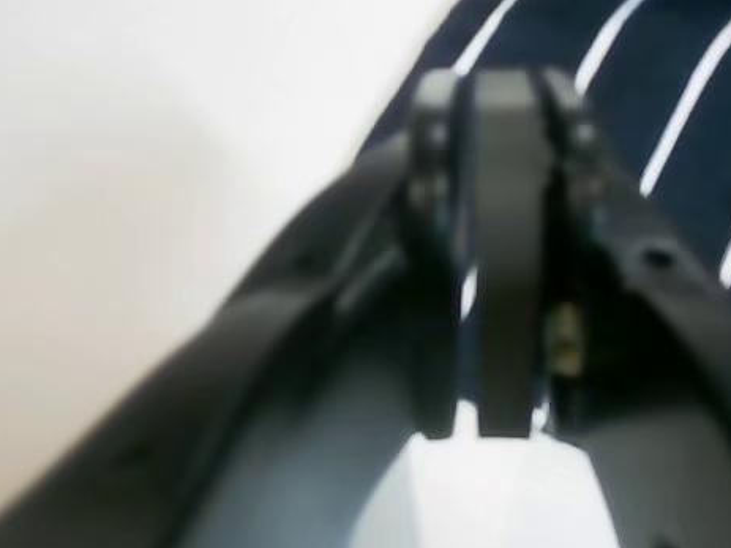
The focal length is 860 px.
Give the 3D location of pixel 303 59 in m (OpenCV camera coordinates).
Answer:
(-0.013, -0.046, 0.183)

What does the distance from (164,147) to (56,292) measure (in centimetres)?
3.4

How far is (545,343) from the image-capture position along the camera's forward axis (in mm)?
99

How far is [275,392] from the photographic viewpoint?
7.2 cm

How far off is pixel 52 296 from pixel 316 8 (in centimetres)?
7.8

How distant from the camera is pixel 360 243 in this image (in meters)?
0.087

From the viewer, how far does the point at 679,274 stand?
7.8 cm

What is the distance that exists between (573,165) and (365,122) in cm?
9.3

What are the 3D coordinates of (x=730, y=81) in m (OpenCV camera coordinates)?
(0.083, -0.044, 0.183)

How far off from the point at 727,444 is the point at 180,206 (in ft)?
0.440

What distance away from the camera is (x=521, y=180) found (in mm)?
98

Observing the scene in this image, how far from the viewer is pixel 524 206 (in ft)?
0.317

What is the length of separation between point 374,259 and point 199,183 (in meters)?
0.100

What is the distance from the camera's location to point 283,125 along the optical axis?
0.592ft

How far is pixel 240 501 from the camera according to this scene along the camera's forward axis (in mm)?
68

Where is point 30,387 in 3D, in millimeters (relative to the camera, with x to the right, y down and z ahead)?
(-61, 20, 174)

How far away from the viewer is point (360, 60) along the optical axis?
184 millimetres
